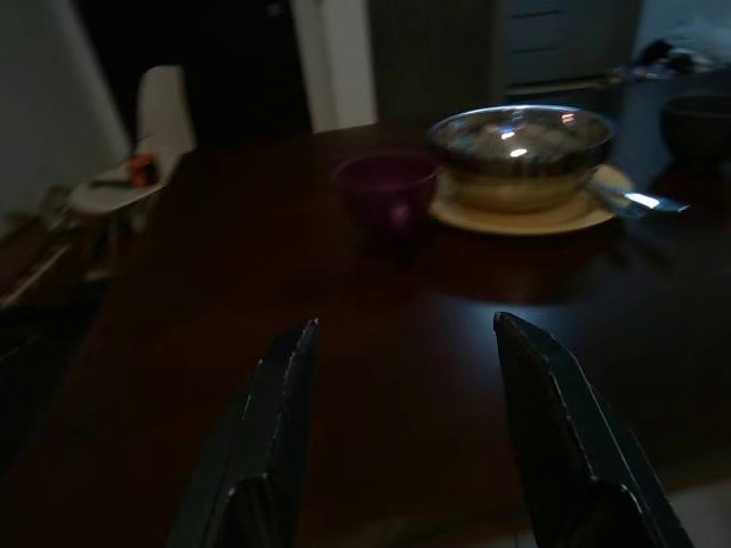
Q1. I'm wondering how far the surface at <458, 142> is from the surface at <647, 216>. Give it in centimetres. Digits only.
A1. 18.7

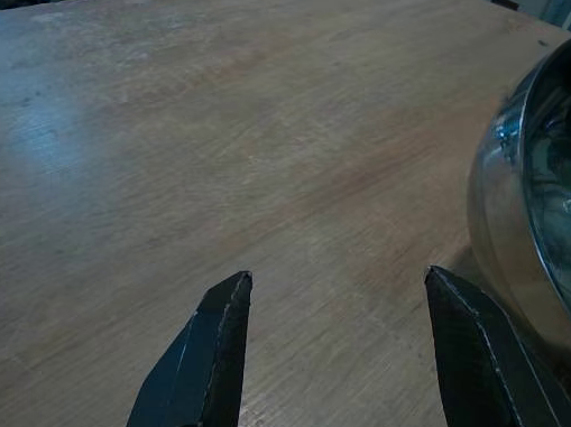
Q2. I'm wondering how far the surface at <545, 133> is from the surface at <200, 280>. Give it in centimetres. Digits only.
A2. 18.5

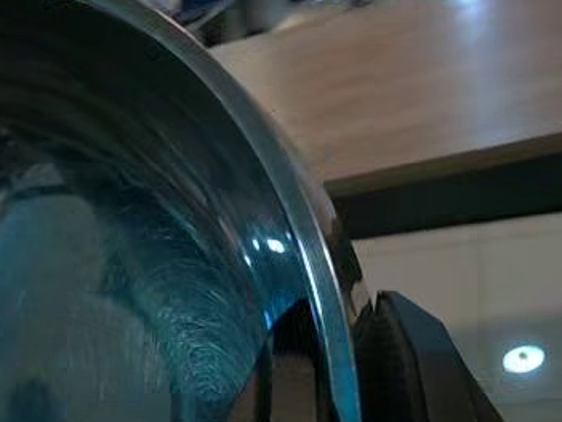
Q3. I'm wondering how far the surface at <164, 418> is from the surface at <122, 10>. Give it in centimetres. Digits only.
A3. 7.3

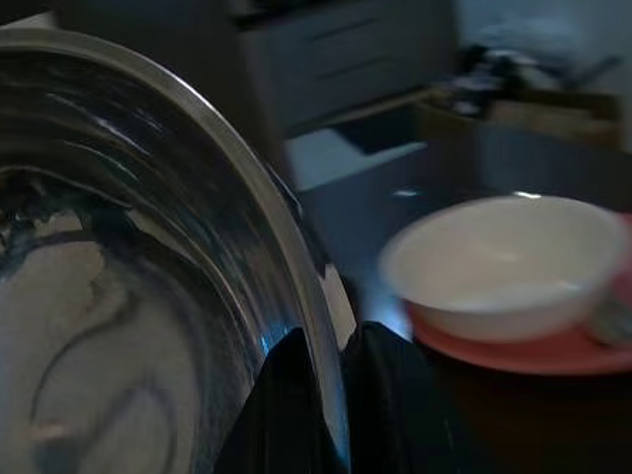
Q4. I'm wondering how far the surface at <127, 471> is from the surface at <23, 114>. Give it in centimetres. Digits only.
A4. 8.5

